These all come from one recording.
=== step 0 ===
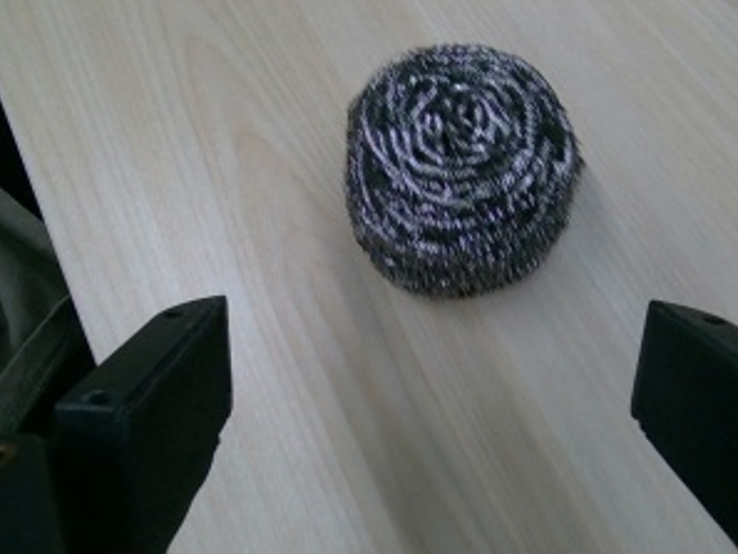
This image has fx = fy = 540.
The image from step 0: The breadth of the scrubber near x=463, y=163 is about 2.1 inches.
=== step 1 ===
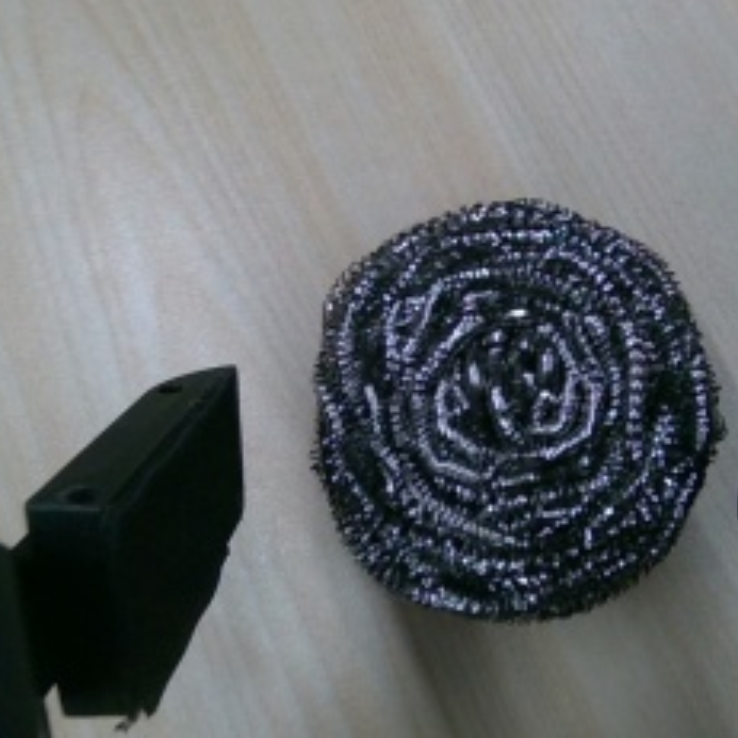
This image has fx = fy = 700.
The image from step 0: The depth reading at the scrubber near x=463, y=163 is 4.8 inches.
